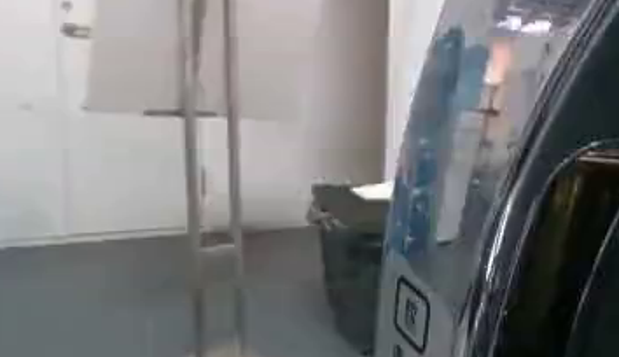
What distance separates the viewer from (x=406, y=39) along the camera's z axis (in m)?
2.054

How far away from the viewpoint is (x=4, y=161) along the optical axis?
3.007m

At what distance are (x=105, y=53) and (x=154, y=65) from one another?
12.1cm

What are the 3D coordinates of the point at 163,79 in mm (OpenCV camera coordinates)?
(-354, -235, 1397)

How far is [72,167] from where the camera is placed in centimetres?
313.5

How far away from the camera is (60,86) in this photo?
3.091 metres

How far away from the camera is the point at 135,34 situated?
1.316 metres

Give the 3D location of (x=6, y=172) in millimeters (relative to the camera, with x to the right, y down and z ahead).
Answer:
(-1618, -30, 3009)

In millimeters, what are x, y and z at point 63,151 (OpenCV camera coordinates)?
(-1346, -144, 3113)

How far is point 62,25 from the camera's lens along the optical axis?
307.9 centimetres

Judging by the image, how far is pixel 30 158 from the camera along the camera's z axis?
120.23 inches

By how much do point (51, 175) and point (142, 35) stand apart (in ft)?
6.788

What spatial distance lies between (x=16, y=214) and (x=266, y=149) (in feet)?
4.649

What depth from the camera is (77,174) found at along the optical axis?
10.314 feet

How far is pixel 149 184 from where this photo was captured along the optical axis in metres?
3.290
